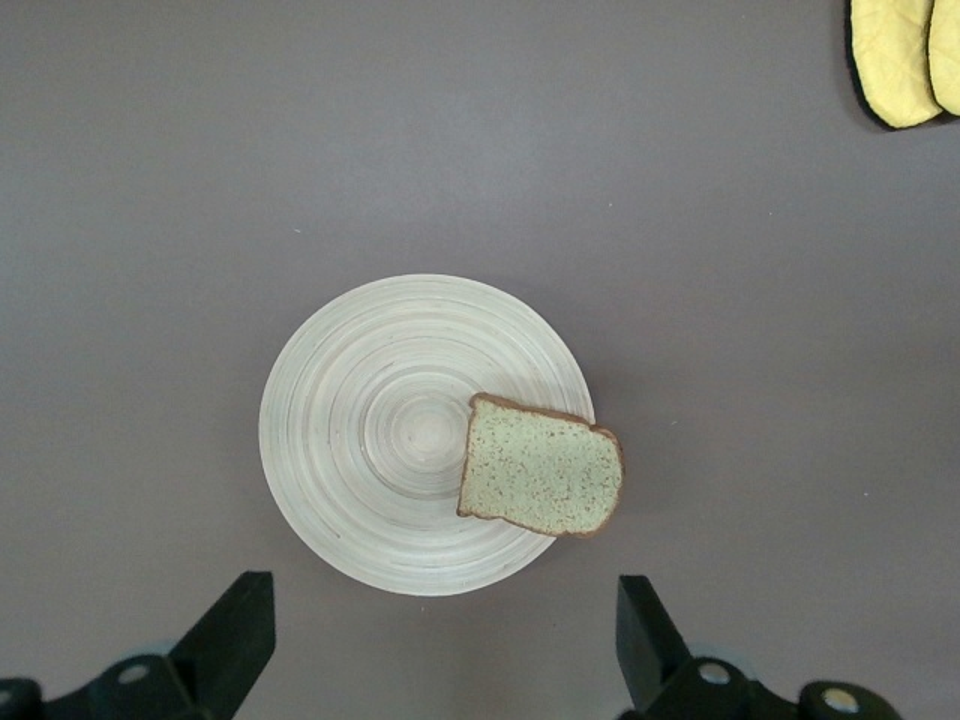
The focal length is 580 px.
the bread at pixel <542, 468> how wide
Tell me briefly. 137 millimeters
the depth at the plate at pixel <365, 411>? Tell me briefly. Its depth is about 539 millimeters.
